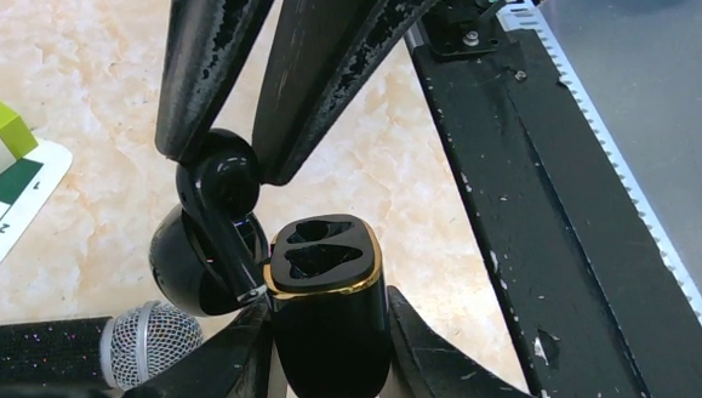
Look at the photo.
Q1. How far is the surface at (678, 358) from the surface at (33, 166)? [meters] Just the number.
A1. 0.444

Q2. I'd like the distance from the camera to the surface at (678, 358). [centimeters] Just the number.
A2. 31.9

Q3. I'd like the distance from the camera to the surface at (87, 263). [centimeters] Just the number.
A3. 32.7

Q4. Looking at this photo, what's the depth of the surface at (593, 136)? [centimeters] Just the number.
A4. 41.6

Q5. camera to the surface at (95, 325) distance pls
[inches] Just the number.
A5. 10.6

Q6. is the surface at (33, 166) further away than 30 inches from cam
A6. No

